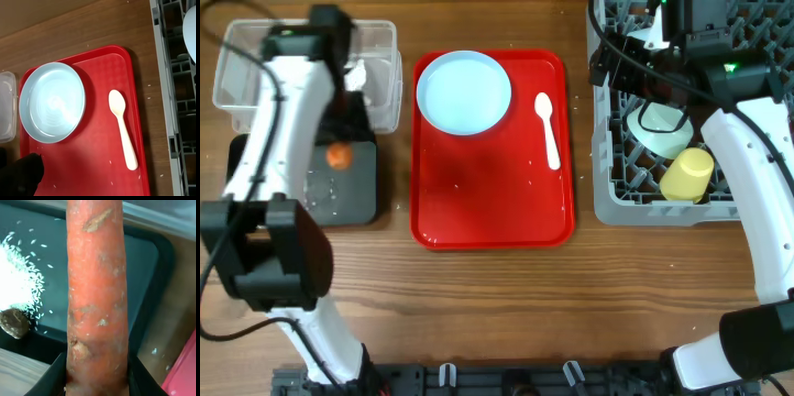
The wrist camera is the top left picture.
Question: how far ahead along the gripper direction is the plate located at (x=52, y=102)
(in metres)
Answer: About 0.303 m along the axis.

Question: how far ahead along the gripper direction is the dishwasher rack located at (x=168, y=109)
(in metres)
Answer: About 0.139 m along the axis.

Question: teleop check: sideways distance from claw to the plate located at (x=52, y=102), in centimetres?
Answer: Looks like 16.9 cm to the left.

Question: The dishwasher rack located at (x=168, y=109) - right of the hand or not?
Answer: yes

